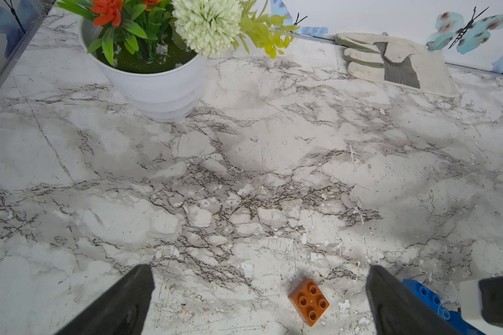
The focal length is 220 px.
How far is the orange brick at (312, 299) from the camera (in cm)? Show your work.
Real size ≈ 3.4 cm
Edge pixels: (297, 310), (322, 293)
Size in the image = √((322 - 297)² + (310 - 293)²) = 30 px
Distance from the camera = focal length · real size / size in the image = 220 · 3.4 / 30 = 24.9 cm
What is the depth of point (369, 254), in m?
0.29
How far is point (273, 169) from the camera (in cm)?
32.0
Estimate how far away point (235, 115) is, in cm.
34.6
